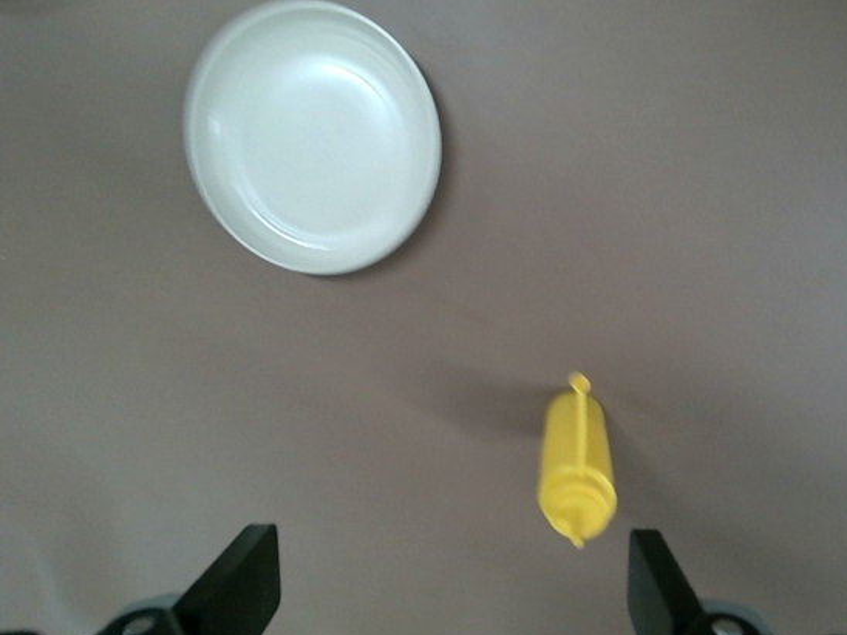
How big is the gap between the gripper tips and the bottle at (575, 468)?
Distance is 221 millimetres.

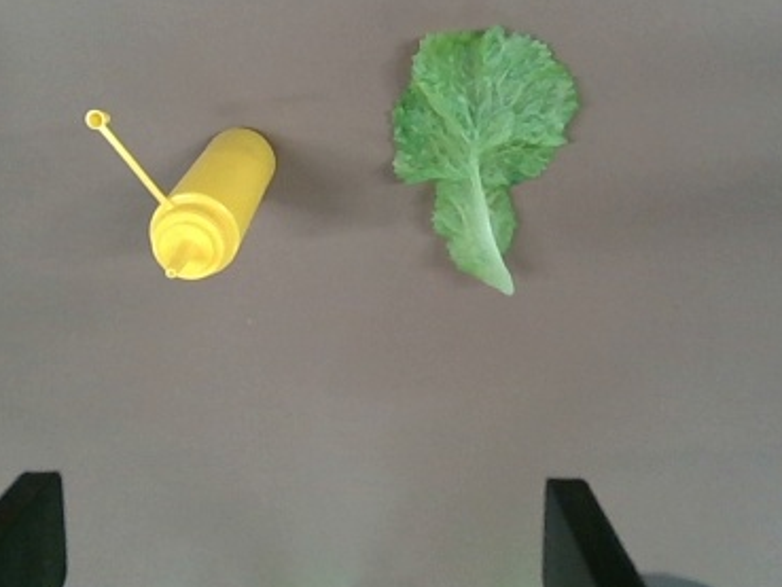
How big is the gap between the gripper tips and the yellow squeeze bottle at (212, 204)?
Distance is 277 millimetres.

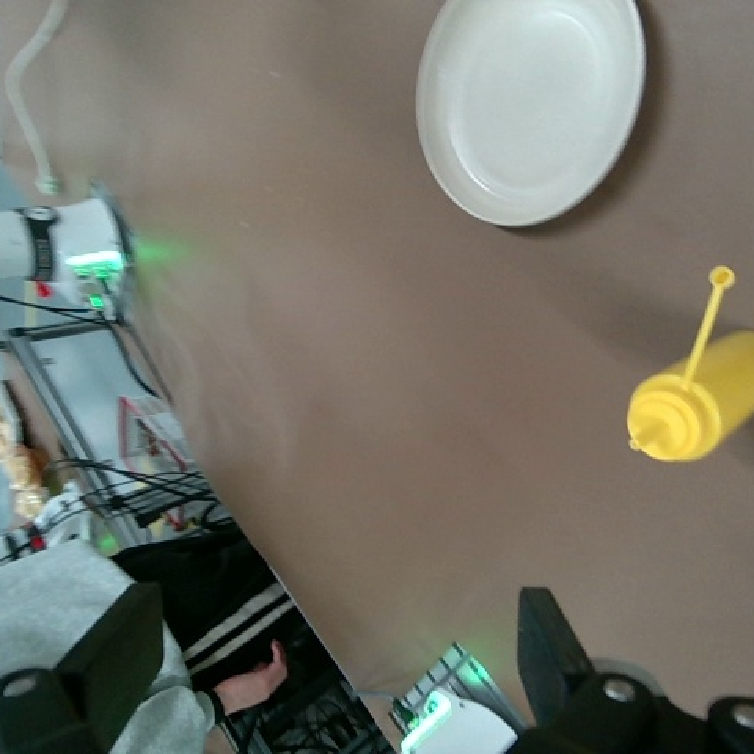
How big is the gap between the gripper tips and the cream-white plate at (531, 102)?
Distance is 440 millimetres.

